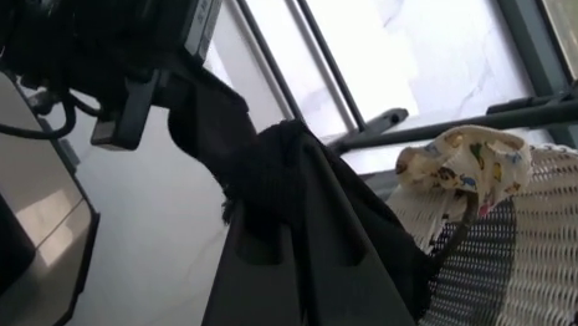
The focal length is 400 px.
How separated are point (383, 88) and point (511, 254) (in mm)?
490

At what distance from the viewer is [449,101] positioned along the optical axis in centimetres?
116.7

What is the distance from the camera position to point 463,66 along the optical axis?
1.191m

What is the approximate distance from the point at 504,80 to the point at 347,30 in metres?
0.541

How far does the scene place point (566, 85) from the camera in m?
1.269

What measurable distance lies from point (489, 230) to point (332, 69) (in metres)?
0.493

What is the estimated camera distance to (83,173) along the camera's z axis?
77.5cm

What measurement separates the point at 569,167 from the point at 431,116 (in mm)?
457

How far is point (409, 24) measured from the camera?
1.122 metres

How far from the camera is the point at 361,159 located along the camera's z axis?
1.046m

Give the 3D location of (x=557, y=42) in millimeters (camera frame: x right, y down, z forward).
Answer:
(785, -353, 1242)

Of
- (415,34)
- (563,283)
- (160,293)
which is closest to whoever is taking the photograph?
(563,283)

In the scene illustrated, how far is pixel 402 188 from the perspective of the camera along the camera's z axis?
2.123 ft

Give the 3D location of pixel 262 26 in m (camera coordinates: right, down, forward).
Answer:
(-0.063, -0.324, 0.949)

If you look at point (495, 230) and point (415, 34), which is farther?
point (415, 34)

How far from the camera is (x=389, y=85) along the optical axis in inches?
42.82

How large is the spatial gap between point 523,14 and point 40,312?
4.557 feet

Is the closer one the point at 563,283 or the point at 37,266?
the point at 37,266

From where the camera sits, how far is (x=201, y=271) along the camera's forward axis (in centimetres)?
87.3

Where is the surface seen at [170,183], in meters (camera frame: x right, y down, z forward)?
(-0.255, 0.044, 0.852)

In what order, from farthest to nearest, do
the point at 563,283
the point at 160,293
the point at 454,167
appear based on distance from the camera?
the point at 160,293, the point at 563,283, the point at 454,167

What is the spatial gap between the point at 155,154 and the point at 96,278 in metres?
0.277
